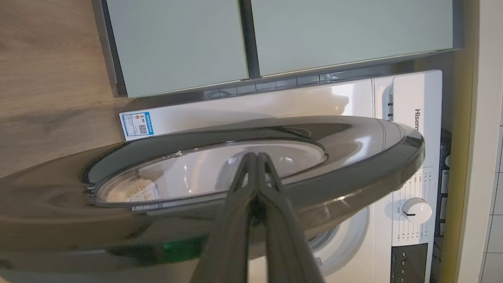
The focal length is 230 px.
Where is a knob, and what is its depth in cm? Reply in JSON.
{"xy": [416, 209], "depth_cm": 46.9}
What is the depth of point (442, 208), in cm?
48.8
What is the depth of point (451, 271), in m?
0.473
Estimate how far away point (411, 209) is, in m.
0.471
